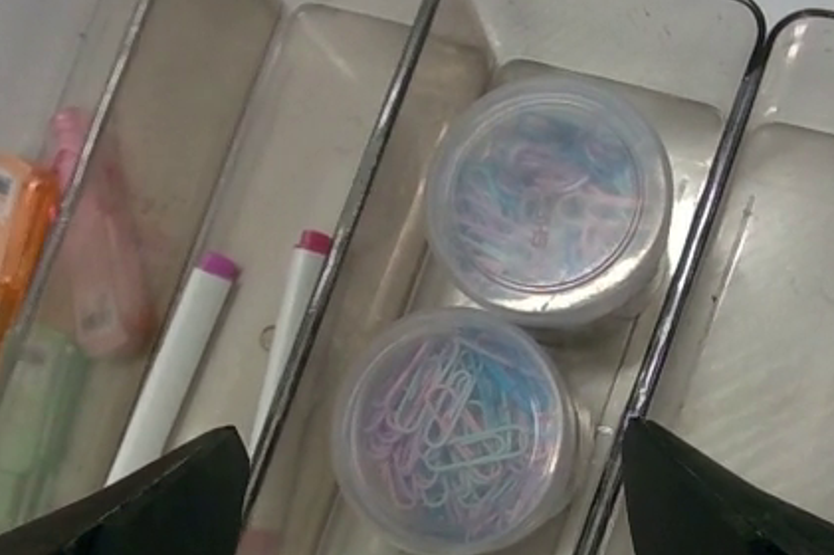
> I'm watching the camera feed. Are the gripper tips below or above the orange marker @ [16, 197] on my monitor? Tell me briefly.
The gripper tips appear below the orange marker @ [16, 197] in the image.
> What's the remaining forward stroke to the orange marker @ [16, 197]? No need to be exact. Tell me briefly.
Around 13 centimetres forward.
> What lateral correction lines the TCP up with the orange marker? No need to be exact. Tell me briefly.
Roughly 14 centimetres to the left for the orange marker.
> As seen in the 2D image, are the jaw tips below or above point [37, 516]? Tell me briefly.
The jaw tips appear above point [37, 516] in the 2D image.
